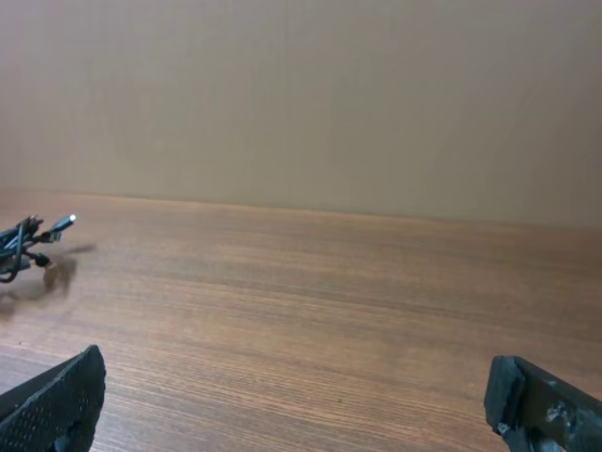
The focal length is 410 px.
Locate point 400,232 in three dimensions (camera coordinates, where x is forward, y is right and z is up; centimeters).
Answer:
(57.3, 14.0, -1.0)

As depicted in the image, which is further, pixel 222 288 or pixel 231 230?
pixel 231 230

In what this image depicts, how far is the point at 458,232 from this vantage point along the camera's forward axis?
1.858 ft

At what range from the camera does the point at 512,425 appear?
0.288ft

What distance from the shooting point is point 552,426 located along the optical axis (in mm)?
75

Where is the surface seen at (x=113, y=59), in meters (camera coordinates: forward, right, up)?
(0.645, -0.300, 0.266)

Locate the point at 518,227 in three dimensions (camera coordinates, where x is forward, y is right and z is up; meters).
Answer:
(0.571, 0.307, -0.003)

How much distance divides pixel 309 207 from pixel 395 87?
0.228m

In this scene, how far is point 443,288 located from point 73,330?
38.8 cm

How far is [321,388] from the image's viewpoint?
1.074 ft

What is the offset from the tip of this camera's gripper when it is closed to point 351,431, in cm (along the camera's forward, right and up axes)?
(19.6, 3.6, -11.3)

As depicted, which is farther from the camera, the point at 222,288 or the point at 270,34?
the point at 270,34

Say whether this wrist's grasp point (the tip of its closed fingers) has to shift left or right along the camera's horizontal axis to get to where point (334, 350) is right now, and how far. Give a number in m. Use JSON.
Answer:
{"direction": "right", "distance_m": 0.030}

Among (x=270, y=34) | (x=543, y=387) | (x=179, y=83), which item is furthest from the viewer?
(x=179, y=83)

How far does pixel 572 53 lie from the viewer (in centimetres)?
48.5

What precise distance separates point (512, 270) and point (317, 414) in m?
0.303

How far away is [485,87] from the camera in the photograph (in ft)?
1.722

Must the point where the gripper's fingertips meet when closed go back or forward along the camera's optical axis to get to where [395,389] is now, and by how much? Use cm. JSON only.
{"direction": "forward", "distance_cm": 22.8}

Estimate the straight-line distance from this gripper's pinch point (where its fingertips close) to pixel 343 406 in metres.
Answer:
0.242

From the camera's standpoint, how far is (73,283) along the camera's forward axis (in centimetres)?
48.5

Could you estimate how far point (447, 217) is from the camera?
611 millimetres

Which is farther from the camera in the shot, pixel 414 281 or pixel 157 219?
pixel 157 219

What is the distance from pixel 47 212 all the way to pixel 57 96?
0.203m

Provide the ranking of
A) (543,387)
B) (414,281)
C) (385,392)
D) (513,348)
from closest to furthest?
(543,387) → (385,392) → (513,348) → (414,281)

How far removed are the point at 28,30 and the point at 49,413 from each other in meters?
0.797

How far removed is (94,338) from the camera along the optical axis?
0.393 metres

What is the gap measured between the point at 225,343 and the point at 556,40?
0.515m
